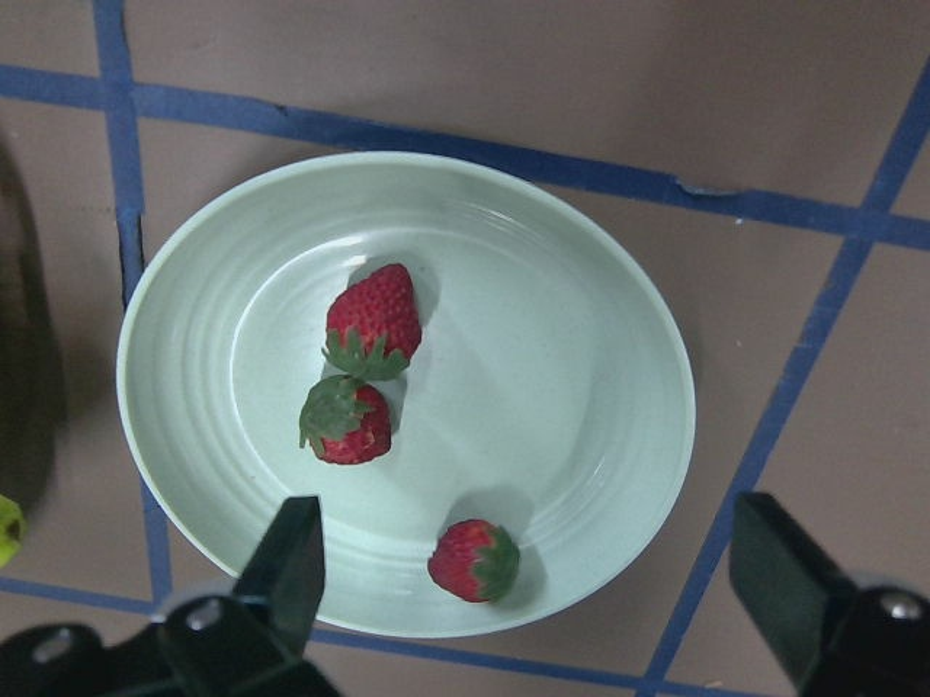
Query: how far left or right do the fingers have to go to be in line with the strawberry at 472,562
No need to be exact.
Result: It's 15 mm to the left.
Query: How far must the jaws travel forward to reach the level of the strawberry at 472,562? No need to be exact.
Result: 87 mm or so.
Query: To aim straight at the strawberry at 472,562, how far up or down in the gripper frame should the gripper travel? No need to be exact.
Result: 63 mm down relative to the gripper axis.
